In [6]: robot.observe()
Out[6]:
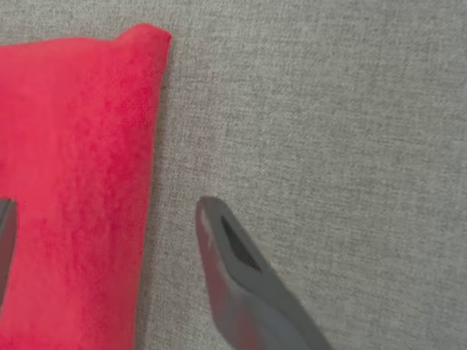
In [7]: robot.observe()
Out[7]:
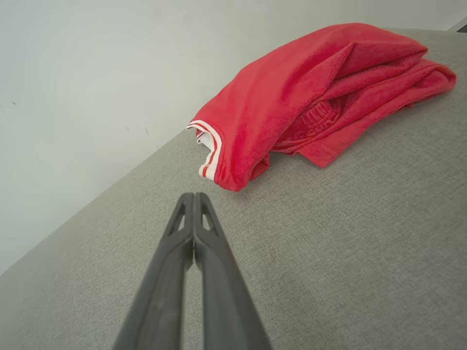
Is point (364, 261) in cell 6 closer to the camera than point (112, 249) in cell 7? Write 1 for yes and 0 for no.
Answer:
1
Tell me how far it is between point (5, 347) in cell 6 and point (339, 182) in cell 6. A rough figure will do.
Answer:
13 cm.
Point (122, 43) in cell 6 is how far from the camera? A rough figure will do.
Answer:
15 cm.
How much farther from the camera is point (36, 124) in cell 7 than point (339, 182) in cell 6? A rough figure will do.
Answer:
35 cm.
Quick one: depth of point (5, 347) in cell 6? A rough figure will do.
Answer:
15 cm.
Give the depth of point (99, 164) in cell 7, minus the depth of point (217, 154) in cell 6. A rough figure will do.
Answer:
44 cm.
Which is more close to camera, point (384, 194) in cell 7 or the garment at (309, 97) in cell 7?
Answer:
Point (384, 194) in cell 7.
